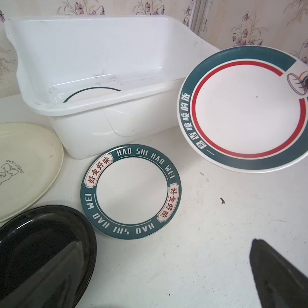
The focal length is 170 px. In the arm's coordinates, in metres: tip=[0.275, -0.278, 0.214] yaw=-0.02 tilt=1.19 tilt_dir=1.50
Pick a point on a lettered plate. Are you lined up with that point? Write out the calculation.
Lettered plate: at (130, 190)
Spot straight below the gripper: (147, 290)
Error right in the picture ~ -0.041 m
Error up in the picture ~ 0.139 m
Picture right, in the arm's axes = (cos(yaw), sin(yaw)) = (cos(-0.02), sin(-0.02)) = (1.000, -0.020)
Picture up, in the arm's axes = (-sin(yaw), cos(yaw)) = (0.020, 1.000)
Move = error right * picture right + error up * picture up = -0.041 * (1.000, -0.020) + 0.139 * (0.020, 1.000) = (-0.038, 0.140) m
Goal = tip + move = (0.275, -0.278) + (-0.038, 0.140) = (0.237, -0.138) m
Distance to move = sqrt((-0.038)**2 + 0.140**2) = 0.145 m
Lined up (within 0.02 m)? 0.145 >= 0.02, so no
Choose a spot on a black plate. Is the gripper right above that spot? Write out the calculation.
Black plate: at (31, 258)
Spot straight below the gripper: (147, 290)
Error right in the picture ~ -0.163 m
Error up in the picture ~ 0.032 m
Picture right, in the arm's axes = (cos(yaw), sin(yaw)) = (cos(-0.02), sin(-0.02)) = (1.000, -0.020)
Picture up, in the arm's axes = (-sin(yaw), cos(yaw)) = (0.020, 1.000)
Move = error right * picture right + error up * picture up = -0.163 * (1.000, -0.020) + 0.032 * (0.020, 1.000) = (-0.162, 0.035) m
Goal = tip + move = (0.275, -0.278) + (-0.162, 0.035) = (0.113, -0.243) m
Distance to move = sqrt((-0.162)**2 + 0.035**2) = 0.166 m
Lined up (within 0.02 m)? 0.166 >= 0.02, so no
